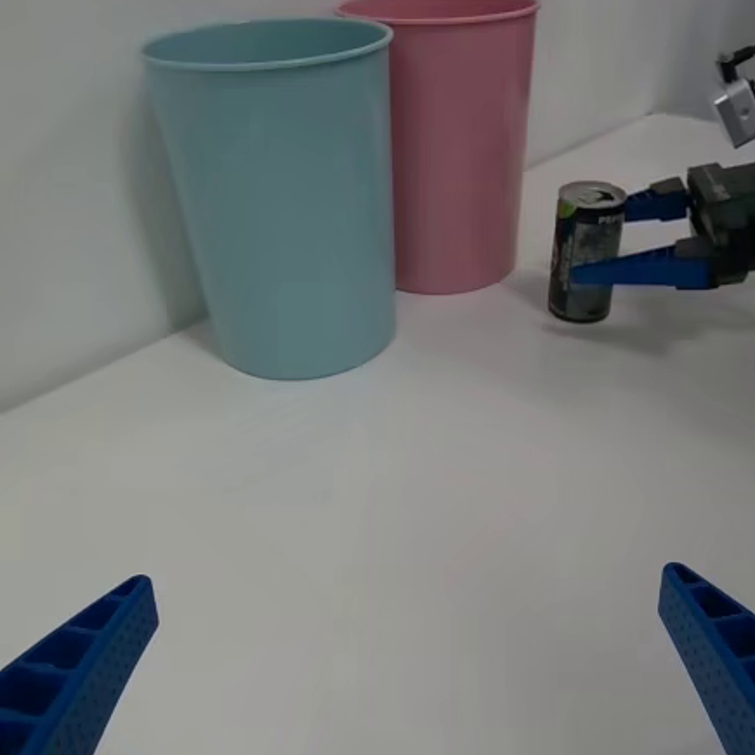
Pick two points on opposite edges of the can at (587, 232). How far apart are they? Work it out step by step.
Real size ~ 11.0 cm
Edges: (577, 322), (594, 180)
Size in pixels = sqrt((594 - 577)**2 + (322 - 180)**2) = 143 px
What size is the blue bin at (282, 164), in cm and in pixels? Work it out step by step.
Real size ~ 24.7 cm
Edges: (266, 21), (277, 377)
Size in pixels = sqrt((277 - 266)**2 + (377 - 21)**2) = 356 px
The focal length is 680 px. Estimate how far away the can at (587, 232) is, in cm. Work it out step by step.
Depth = focal length * real size / size in pixels = 680 * 11.0 / 143 = 52.3 cm
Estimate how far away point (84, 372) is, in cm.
49.5
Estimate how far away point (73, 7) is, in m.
0.390
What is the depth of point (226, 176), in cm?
39.0
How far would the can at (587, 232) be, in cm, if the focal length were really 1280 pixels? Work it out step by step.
Depth = focal length * real size / size in pixels = 1280 * 11.0 / 143 = 98.5 cm
